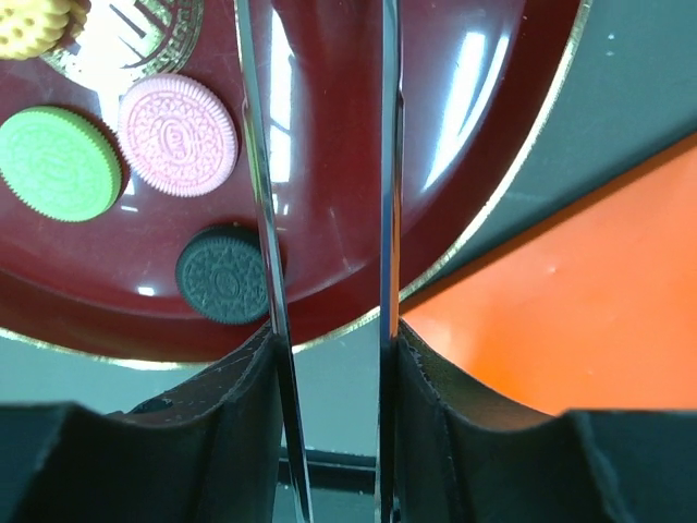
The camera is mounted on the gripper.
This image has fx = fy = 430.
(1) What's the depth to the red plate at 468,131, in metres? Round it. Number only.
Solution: 0.16
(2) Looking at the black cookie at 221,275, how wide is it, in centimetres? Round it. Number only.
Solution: 4
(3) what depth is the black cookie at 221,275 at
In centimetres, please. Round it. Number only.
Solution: 18
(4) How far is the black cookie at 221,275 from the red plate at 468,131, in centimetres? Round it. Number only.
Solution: 11
